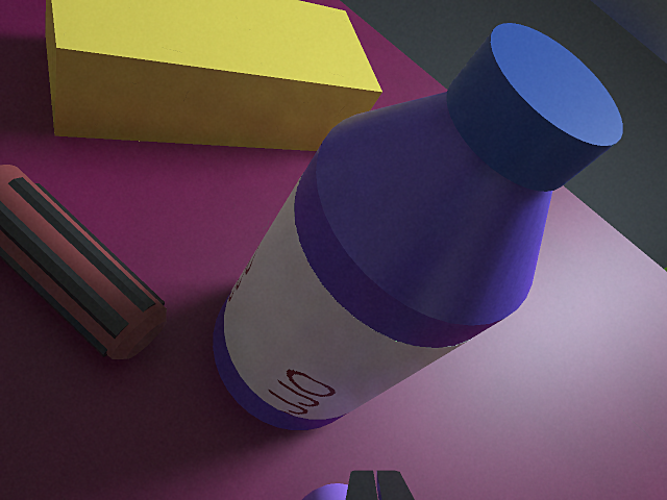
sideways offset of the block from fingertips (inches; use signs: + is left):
2.3
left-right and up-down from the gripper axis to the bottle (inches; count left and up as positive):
(-0.2, 2.6)
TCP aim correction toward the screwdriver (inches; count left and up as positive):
(3.4, 2.1)
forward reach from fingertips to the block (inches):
2.2
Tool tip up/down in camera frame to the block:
up
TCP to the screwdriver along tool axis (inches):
0.6
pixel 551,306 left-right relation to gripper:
right
